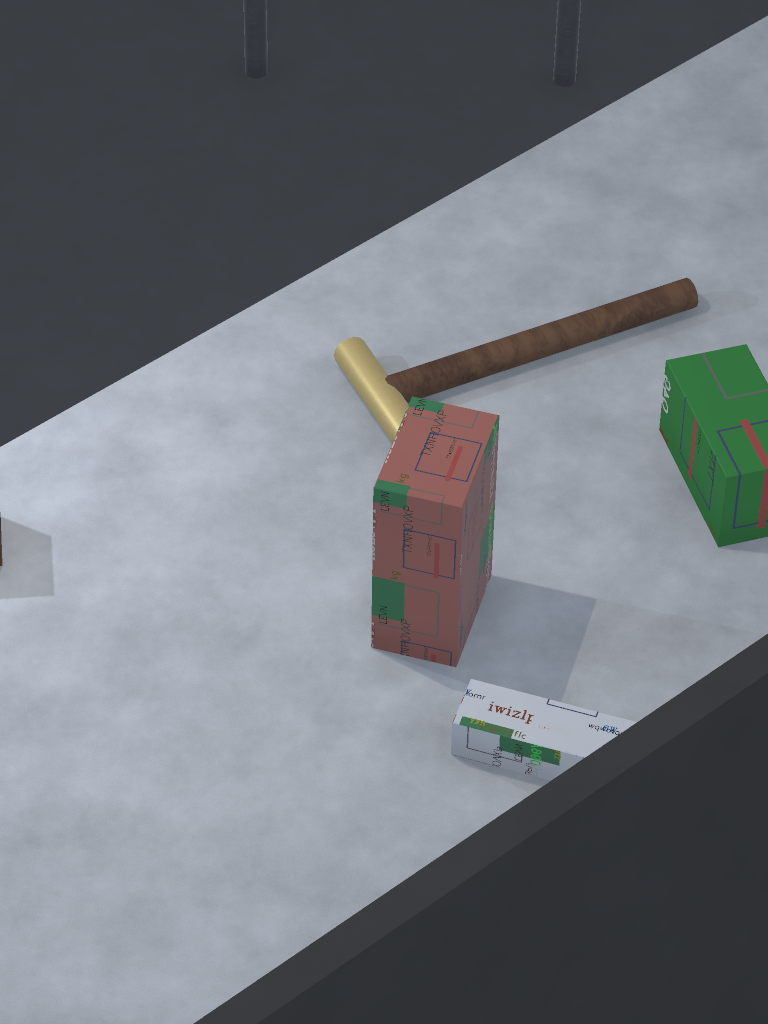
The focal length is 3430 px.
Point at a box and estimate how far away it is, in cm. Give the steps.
Position in the image: (720, 438)
Edge pixels: (713, 351), (713, 537)
Size in pixels = 537 - 351 = 186 px
Physical size ≈ 14.3 cm
Distance from the camera = focal length * physical size / size in pixels = 3430 * 14.3 / 186 = 263.7 cm
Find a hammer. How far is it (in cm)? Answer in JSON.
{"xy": [501, 352], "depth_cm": 264.9}
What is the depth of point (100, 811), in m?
2.360
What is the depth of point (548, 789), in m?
1.774
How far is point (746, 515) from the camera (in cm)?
252.3
